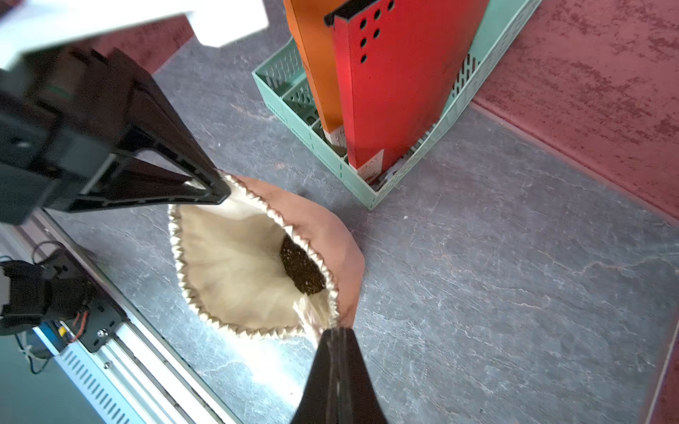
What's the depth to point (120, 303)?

17.2 inches

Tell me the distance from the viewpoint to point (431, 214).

18.2 inches

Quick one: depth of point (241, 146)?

20.1 inches

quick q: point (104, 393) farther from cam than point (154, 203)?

Yes

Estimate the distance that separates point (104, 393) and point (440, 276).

23.9 inches

